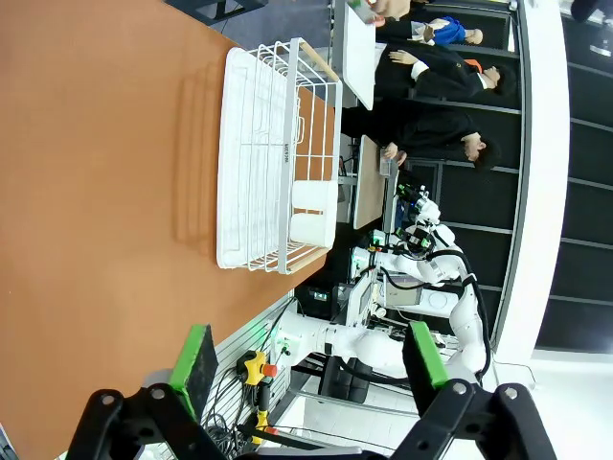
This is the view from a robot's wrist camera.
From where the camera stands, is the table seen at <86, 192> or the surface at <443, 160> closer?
the table seen at <86, 192>
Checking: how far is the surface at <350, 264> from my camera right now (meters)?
about 2.189m
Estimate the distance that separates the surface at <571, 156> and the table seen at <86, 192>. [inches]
about 204.1in
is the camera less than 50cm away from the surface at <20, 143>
yes
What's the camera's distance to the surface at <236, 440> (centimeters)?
about 92.1cm
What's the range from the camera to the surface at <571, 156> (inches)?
about 144.0in
